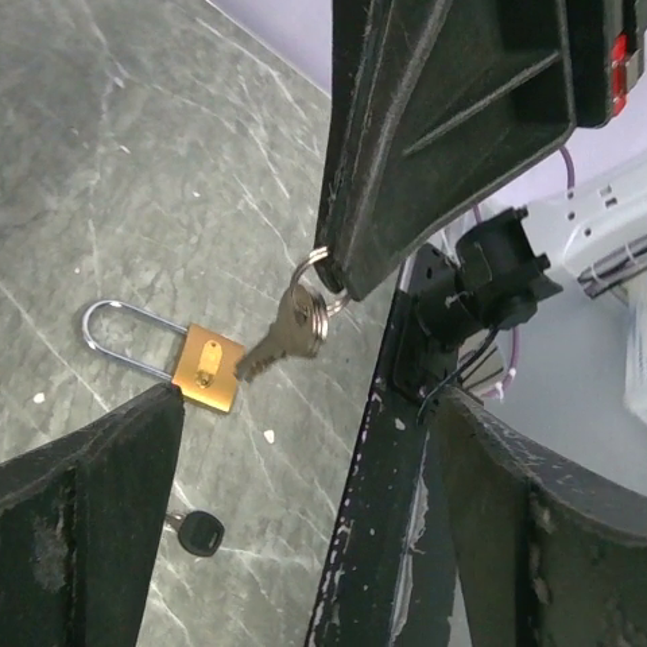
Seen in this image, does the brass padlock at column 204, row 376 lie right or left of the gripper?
left

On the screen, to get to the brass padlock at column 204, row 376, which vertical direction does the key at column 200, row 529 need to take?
up

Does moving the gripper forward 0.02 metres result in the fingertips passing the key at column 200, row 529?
no

